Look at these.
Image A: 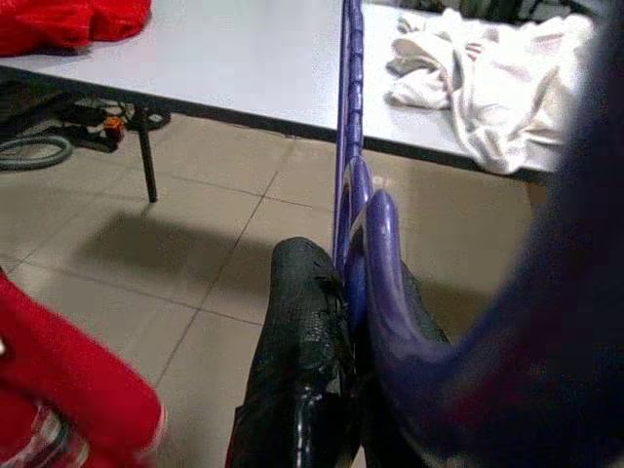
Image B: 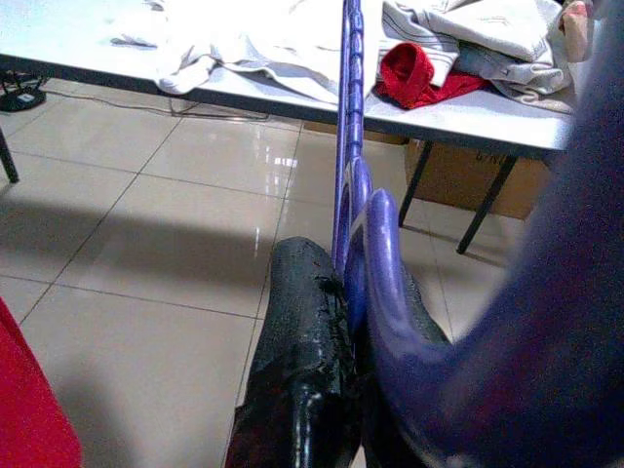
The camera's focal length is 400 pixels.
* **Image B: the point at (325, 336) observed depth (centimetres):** 6.2
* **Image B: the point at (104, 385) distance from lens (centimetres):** 87.0
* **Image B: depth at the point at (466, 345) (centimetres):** 5.8
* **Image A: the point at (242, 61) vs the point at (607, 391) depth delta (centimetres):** 46.9
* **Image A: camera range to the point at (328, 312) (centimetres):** 6.6
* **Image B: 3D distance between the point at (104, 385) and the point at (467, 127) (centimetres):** 88.4
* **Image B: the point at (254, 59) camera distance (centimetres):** 44.4
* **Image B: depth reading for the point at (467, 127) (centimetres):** 45.0
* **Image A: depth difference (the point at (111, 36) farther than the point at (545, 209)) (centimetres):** 46.2
